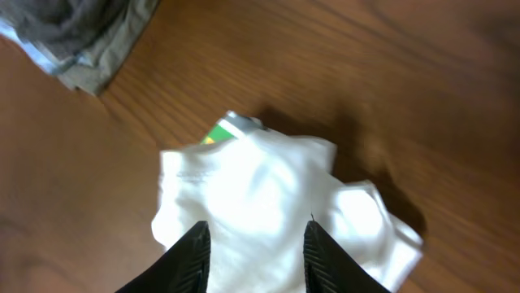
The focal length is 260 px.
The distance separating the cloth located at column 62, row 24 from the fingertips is 0.34 m.
